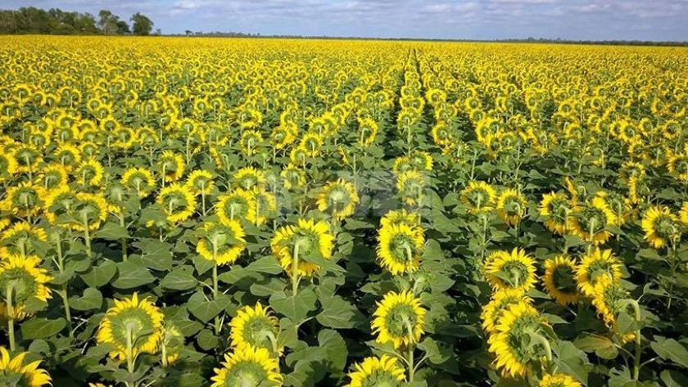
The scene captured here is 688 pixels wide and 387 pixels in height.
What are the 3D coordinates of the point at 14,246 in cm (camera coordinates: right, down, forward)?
(-182, 29, 273)

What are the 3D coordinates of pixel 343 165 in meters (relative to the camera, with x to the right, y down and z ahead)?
(0.00, -0.33, 5.81)

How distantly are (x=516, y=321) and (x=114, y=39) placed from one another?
46473 millimetres

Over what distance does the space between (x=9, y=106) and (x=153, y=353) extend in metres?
7.89

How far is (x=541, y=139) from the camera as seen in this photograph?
6.84 m

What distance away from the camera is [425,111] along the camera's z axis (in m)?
12.2

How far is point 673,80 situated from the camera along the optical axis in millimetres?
15148

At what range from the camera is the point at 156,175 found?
17.5 feet

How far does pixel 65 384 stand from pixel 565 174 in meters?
5.33

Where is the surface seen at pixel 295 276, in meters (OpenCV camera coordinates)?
(-0.23, 0.40, 2.36)

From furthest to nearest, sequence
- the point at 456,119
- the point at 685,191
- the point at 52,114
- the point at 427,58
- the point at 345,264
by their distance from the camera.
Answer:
1. the point at 427,58
2. the point at 456,119
3. the point at 52,114
4. the point at 685,191
5. the point at 345,264

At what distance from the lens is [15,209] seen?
11.9ft

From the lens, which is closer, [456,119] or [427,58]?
[456,119]

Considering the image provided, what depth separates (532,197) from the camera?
19.1ft

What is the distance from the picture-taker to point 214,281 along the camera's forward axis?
2.75m

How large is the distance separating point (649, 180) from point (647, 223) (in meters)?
2.39

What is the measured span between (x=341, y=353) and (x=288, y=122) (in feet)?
17.5

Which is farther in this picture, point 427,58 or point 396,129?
point 427,58

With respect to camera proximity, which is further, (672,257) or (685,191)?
(685,191)

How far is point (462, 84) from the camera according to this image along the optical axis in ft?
43.7

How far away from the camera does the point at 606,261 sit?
8.32 feet

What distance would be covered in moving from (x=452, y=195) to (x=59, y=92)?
913 centimetres

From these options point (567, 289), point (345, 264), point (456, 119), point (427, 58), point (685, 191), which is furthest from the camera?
point (427, 58)
